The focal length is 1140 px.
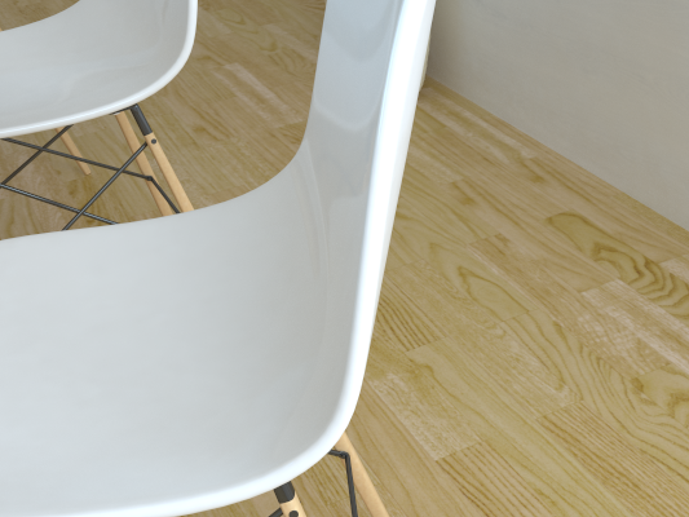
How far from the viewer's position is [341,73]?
98 cm

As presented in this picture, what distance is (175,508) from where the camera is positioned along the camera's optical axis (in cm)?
75

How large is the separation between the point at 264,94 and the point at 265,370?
5.95 feet

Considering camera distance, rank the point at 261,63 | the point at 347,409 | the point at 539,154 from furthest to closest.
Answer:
the point at 261,63
the point at 539,154
the point at 347,409

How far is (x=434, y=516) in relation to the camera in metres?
1.40

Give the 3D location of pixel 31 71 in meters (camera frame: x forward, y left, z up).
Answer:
(1.59, 0.43, 0.26)

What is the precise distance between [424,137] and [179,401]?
5.03 feet

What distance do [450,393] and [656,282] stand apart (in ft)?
1.37

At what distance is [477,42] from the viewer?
239 cm

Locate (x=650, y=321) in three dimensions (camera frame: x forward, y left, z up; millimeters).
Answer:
(1698, -456, -93)

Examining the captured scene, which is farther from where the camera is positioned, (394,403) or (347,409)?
(394,403)

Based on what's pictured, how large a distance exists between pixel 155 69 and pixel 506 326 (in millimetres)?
653

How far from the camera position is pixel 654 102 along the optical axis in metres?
1.89

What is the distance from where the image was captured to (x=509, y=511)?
1.39m

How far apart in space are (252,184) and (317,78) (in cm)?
121

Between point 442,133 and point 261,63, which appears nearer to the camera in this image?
point 442,133

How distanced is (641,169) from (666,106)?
15 cm

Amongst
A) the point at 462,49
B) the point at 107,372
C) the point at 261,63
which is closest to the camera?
the point at 107,372

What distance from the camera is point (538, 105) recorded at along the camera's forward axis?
2238mm

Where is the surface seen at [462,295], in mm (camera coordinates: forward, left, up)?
(1815, -186, -57)

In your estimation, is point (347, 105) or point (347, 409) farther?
point (347, 105)

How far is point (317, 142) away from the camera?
1.05 m

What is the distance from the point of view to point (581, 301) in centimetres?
176
